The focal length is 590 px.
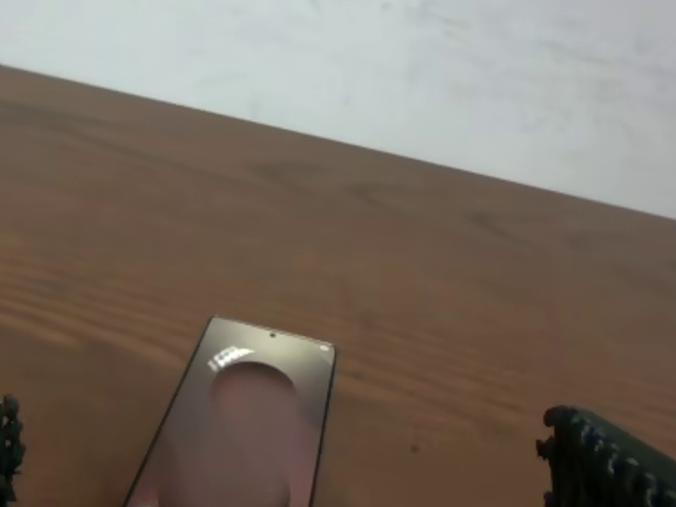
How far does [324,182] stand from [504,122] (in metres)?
0.206

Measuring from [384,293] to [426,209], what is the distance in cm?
14.5

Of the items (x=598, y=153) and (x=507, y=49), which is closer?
(x=507, y=49)

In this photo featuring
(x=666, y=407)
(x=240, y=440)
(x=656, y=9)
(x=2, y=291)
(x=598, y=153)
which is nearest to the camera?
(x=240, y=440)

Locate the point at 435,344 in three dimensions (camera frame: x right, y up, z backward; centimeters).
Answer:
(6.1, -5.8, -38.5)

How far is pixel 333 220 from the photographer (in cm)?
48.1

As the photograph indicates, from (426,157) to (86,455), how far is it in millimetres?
461

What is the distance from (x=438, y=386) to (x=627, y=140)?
39.9 cm

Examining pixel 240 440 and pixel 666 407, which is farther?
pixel 666 407

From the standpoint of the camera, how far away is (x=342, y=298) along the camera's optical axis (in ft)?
1.312

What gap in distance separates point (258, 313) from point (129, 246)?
0.334ft

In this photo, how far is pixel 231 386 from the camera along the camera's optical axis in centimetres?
31.2

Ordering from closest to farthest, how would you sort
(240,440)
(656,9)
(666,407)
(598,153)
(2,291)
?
1. (240,440)
2. (2,291)
3. (666,407)
4. (656,9)
5. (598,153)

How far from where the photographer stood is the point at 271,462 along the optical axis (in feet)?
0.926

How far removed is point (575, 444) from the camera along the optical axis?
91mm

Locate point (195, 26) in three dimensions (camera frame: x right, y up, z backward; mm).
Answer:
(-138, 219, -553)

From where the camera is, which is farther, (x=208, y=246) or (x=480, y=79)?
(x=480, y=79)

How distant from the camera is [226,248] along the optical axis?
0.413 metres

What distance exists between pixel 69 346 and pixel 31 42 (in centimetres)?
40.2

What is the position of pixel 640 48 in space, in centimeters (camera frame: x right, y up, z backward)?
(28.2, 19.3, -56.2)

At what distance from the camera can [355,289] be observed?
1.349 ft

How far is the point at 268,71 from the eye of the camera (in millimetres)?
577

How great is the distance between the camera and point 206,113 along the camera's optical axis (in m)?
0.596
